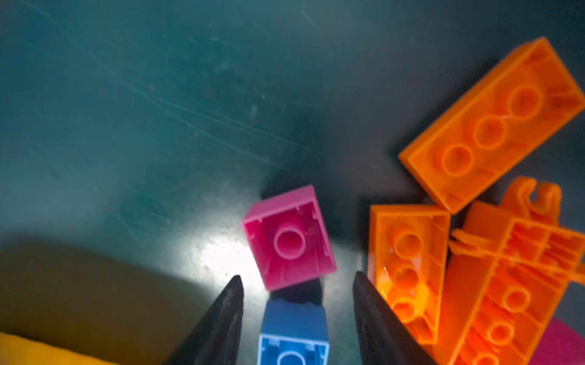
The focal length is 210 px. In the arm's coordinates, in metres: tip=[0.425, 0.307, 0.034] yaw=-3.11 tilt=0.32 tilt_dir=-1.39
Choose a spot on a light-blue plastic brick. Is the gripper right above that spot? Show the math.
Light-blue plastic brick: pixel (292, 328)
Where the gripper would land: (293, 262)
Gap right in the picture ≈ 0.000 m
Gap up in the picture ≈ -0.019 m
Picture right, in the arm's axes = (cos(yaw), sin(yaw)) = (cos(-3.11), sin(-3.11)) = (-1.000, -0.032)
Picture up, in the arm's axes = (-sin(yaw), cos(yaw)) = (0.032, -1.000)
Move = gap right × picture right + gap up × picture up = 0.000 × (-1.000, -0.032) + (-0.019) × (0.032, -1.000) = (-0.001, 0.019) m
Target = tip + move = (0.425, 0.307) + (-0.001, 0.019) = (0.424, 0.326) m
Length of the move = √((-0.001)² + 0.019²) = 0.019 m
Lined up (within 0.02 m)? 0.019 < 0.02, so yes
